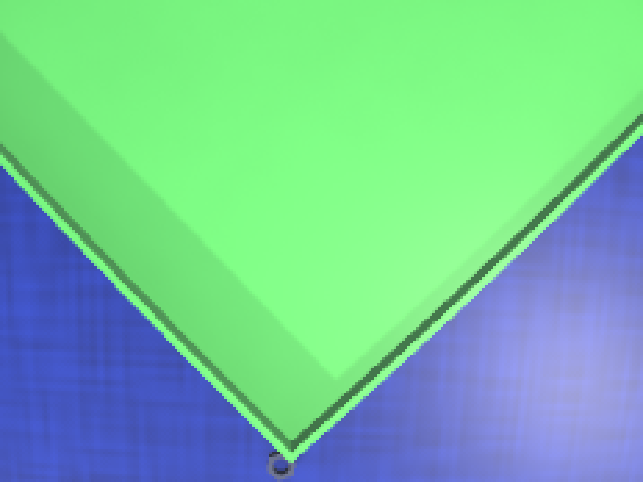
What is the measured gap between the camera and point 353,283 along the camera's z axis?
9.90 inches

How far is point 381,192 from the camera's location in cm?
25.0

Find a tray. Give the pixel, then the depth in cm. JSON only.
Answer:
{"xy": [314, 67], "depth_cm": 24.6}

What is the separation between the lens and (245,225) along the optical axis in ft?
0.815

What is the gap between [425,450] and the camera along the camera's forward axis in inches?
10.24

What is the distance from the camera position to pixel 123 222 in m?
0.246
